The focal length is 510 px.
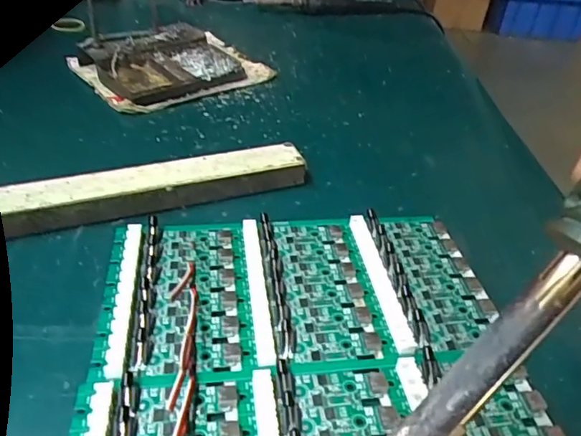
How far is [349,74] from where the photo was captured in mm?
491

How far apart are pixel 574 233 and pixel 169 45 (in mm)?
401

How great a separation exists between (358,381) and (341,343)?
0.064 feet

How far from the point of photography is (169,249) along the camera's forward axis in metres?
0.279

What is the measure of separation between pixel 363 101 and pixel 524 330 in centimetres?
32.1

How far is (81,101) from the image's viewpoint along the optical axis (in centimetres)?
40.6

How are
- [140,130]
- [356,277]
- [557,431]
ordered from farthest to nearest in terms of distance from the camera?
[140,130]
[356,277]
[557,431]

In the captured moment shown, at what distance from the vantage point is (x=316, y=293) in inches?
10.23

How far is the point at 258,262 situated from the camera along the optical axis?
0.885 feet

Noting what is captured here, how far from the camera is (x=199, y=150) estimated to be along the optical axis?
372mm

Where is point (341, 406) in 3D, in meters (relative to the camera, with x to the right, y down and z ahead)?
(0.021, 0.078, 0.212)

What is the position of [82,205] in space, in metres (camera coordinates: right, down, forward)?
(-0.116, -0.007, 0.287)

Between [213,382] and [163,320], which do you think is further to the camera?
[163,320]

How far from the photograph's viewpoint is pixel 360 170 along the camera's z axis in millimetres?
362

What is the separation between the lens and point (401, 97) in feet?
1.514

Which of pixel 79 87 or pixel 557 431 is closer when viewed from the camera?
pixel 557 431

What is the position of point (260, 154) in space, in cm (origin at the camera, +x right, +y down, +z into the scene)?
(-2.0, -4.1, 33.6)

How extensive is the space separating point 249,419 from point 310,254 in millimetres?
103

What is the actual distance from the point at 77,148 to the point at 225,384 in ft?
0.740

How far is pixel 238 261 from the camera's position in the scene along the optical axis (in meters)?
0.276

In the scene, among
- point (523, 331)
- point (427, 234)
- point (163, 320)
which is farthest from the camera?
point (427, 234)

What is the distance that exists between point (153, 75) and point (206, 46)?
0.247 feet
